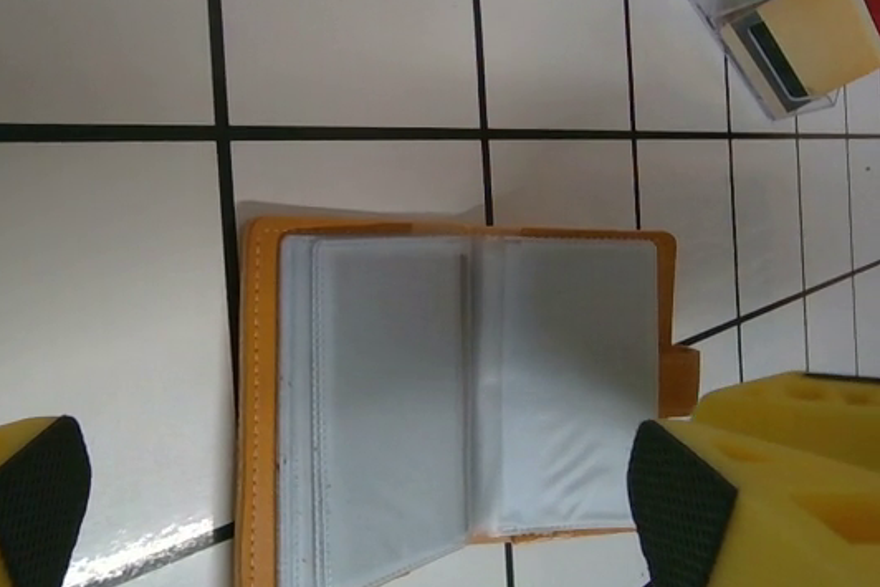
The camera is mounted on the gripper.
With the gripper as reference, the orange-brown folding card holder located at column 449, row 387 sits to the right.
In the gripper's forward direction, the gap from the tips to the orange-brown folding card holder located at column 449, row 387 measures 8.4 cm.
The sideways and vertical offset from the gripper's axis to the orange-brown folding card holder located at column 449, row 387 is 2.8 cm right and 6.3 cm down.
